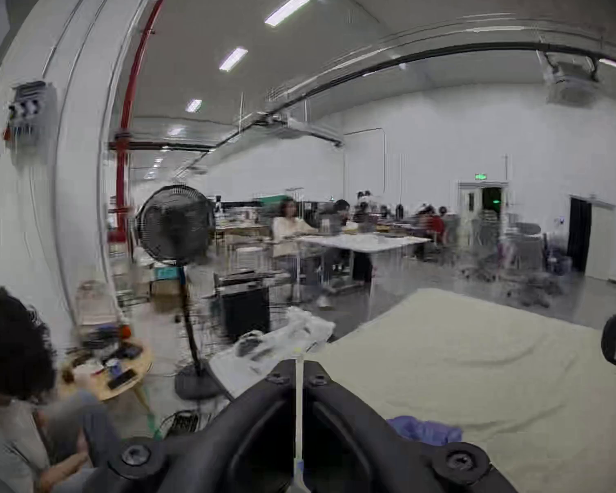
Is the spot at 417,220 out past 270 centimeters from the camera? Return a boolean. Answer: true
Work out whether the spot at 366,93 or the spot at 499,350 is the more distant one. Answer: the spot at 366,93
Relative to the spot at 357,243, how far back does the spot at 352,102 sit? Give it in centimeters. Roughly is fine. Answer: 616 centimeters
Can you tell how far the spot at 284,223 is from the camera? Give it in centimeters. Roughly is fine. Answer: 271 centimeters
What's the distance to the spot at 450,157 from the camera position? Give it in centimeters. Roughly is fine. Answer: 613 centimeters
